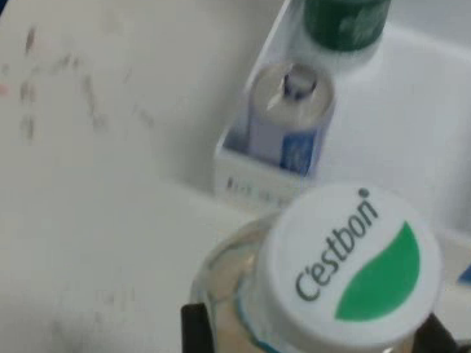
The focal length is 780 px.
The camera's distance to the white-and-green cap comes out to 5.7 inches.
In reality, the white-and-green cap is 1.3 inches wide.
